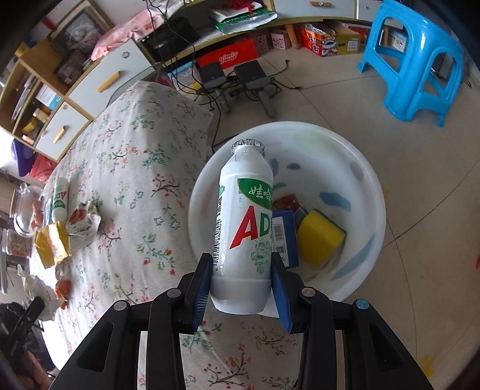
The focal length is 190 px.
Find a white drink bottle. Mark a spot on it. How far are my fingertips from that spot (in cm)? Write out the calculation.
Where the fingertips would meet: pixel (242, 262), depth: about 12.9 cm
White drink bottle: pixel (240, 285), depth: about 9.2 cm
Forward = object depth - fingertip depth = 9.2 - 12.9 = -3.7 cm
Right of the fingertips: about -0.1 cm
Down from the fingertips: about 0.2 cm
Total distance = sqrt(forward^2 + right^2 + down^2) = sqrt((-3.7)^2 + (-0.1)^2 + 0.2^2) = 3.7 cm
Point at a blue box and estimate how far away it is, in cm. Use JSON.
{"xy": [284, 243], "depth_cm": 25.8}
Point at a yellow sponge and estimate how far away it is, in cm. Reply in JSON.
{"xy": [319, 236], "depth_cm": 23.1}
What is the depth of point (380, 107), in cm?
46.0
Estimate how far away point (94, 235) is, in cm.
19.2
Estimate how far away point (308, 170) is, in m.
0.238
